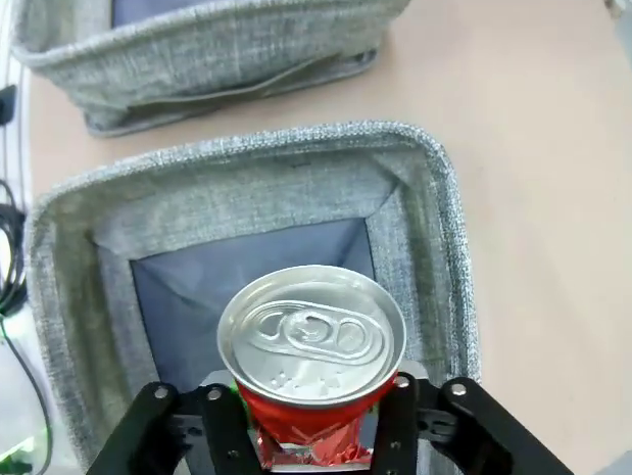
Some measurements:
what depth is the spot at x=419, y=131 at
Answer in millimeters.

161 mm or so.

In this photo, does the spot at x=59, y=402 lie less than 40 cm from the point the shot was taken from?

yep

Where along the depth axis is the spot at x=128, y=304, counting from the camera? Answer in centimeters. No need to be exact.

Around 23 cm.

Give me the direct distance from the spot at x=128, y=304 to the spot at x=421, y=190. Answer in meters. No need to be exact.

They're about 0.20 m apart.

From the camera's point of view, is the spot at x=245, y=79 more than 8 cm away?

yep

